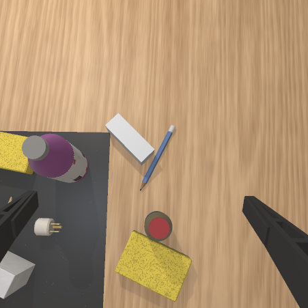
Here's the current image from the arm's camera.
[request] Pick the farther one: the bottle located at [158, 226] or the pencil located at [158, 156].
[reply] pencil
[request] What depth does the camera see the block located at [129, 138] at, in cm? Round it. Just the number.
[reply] 49
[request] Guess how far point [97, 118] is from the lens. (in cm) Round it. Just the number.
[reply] 54
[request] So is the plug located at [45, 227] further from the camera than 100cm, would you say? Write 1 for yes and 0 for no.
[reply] 0
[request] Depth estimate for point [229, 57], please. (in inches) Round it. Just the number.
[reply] 22
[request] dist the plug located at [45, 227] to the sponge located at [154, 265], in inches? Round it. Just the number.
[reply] 8
